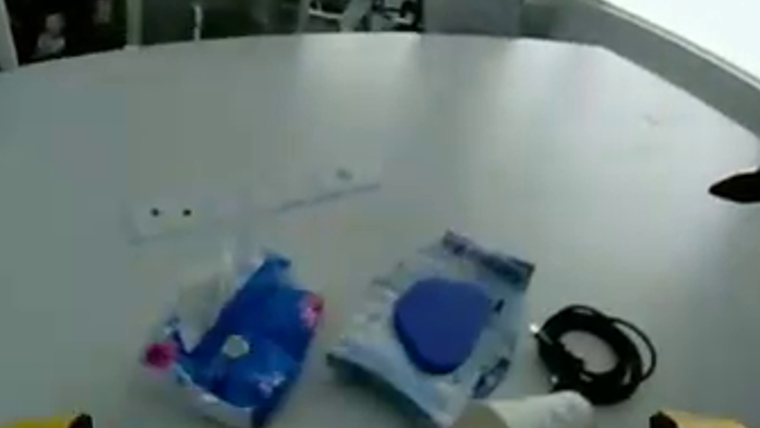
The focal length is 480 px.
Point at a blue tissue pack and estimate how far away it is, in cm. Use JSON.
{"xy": [428, 377], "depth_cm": 33.6}
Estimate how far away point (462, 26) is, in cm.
153.9
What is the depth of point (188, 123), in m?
0.618
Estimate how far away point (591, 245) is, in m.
0.519
